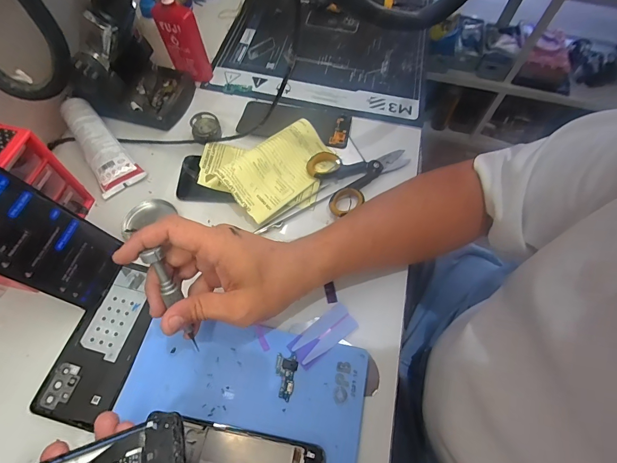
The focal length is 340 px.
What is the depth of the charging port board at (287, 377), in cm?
32.8
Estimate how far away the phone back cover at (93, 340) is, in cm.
34.9
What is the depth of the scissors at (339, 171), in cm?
44.6
